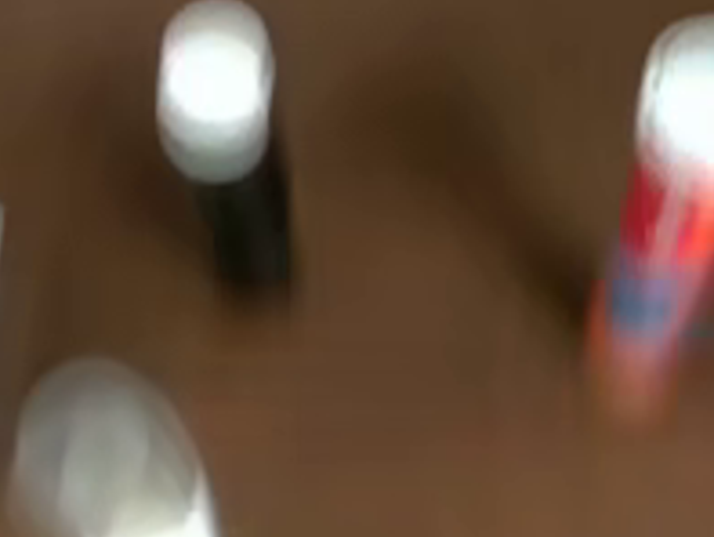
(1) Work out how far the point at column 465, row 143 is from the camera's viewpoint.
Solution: 433 mm
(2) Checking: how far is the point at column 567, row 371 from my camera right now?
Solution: 394 mm
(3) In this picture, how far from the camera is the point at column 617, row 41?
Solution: 452 mm
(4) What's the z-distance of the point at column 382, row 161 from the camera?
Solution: 431 mm
